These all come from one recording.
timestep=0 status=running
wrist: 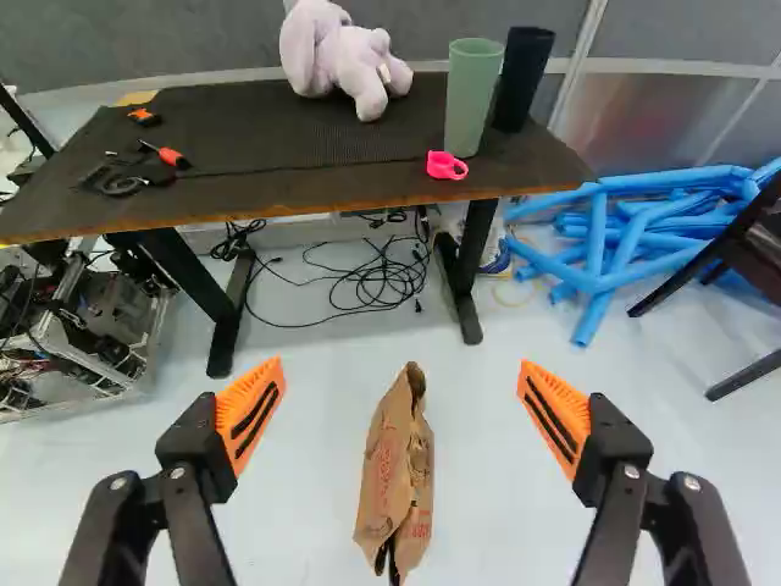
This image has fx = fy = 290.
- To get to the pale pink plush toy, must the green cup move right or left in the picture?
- Left
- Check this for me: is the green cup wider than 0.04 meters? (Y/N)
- Y
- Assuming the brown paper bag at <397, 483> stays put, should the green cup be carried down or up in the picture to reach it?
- Down
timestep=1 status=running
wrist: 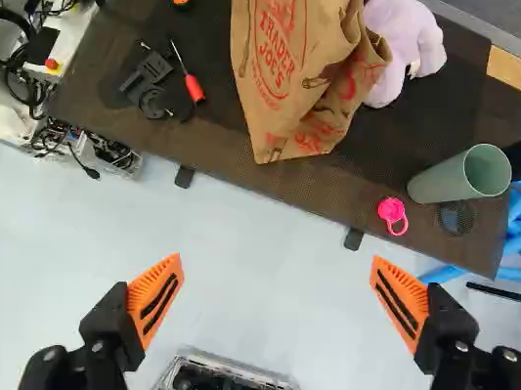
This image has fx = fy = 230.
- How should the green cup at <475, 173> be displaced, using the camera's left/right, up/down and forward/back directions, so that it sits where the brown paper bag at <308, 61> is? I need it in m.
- Left 0.345 meters, up 0.092 meters, back 0.185 meters
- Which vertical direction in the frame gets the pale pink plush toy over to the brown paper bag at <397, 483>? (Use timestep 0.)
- Down
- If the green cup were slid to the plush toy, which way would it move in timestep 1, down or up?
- Up
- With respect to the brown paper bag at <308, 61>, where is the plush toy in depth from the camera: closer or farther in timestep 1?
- Farther
